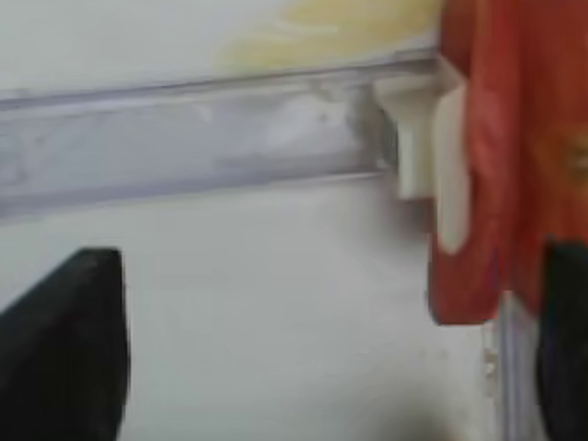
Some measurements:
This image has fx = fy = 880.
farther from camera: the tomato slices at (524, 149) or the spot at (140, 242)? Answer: spot at (140, 242)
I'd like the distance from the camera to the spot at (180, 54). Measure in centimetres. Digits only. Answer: 24.5
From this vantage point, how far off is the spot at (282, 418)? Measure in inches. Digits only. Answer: 11.5
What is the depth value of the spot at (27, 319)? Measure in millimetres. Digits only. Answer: 98
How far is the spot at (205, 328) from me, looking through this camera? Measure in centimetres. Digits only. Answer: 27.8
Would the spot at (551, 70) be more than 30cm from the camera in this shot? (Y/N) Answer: N
